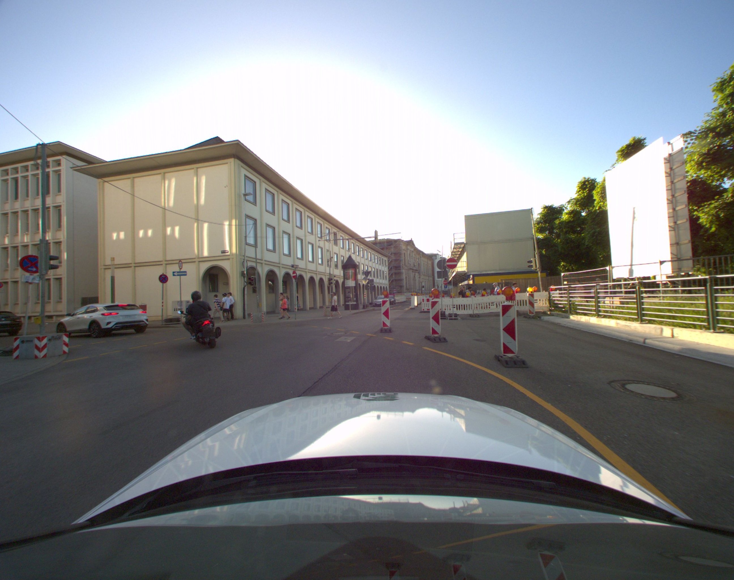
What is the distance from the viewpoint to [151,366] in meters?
6.27

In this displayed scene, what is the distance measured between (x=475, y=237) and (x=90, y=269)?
36890mm

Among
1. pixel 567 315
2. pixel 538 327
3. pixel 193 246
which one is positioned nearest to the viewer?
pixel 538 327

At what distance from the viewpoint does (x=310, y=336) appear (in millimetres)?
9544

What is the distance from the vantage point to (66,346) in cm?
818

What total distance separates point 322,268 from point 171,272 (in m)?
16.0

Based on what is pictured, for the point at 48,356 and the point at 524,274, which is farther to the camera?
the point at 524,274

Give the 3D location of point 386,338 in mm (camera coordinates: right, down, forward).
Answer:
(441, 1563, 8750)

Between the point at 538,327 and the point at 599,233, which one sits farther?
the point at 599,233

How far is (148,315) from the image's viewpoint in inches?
506

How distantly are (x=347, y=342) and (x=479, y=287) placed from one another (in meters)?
14.7

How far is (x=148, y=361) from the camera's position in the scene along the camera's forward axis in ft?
21.6

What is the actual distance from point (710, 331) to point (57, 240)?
40.4m

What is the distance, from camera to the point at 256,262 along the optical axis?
68.7ft

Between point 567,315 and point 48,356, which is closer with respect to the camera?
point 48,356

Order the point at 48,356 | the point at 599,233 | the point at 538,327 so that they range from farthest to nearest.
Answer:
the point at 599,233, the point at 538,327, the point at 48,356

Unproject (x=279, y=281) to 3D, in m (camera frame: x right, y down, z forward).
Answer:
(-8.10, -0.59, 23.98)

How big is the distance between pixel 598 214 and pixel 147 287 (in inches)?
1266

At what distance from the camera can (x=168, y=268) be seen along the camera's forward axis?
1980cm

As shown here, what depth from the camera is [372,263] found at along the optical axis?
5719 cm

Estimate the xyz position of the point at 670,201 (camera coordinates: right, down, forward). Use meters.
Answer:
(11.04, -3.18, 10.15)

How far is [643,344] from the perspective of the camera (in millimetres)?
6754

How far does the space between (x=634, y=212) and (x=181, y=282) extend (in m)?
25.9
